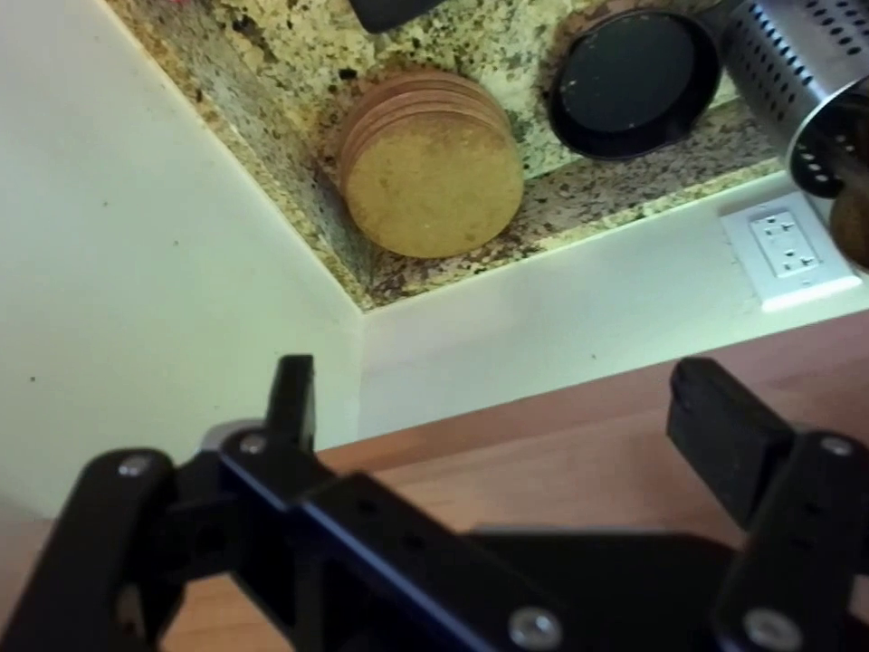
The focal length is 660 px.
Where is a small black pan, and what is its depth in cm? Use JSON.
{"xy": [640, 73], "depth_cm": 64.8}
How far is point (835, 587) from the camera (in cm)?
7.6
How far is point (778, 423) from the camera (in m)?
0.127
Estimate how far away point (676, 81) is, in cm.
65.3
